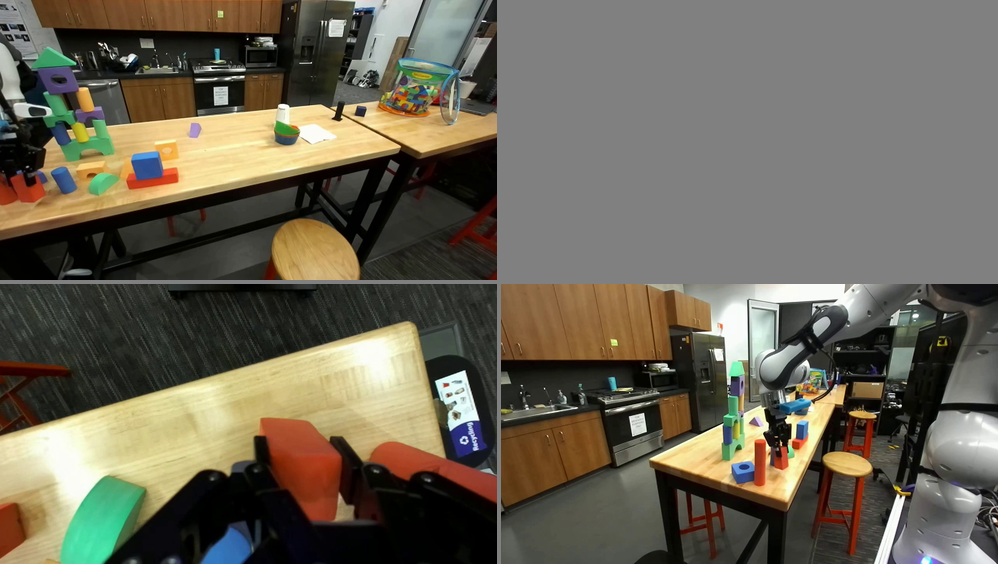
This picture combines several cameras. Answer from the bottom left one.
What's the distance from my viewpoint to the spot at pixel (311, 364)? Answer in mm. About 239mm from the camera.
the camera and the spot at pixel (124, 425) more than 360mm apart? no
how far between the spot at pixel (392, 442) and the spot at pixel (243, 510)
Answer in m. Roughly 0.177m in a straight line.
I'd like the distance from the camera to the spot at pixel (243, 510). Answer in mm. The depth is 119mm.
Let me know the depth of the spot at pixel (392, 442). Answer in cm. It's 24.3cm away.
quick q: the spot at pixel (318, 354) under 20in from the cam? yes
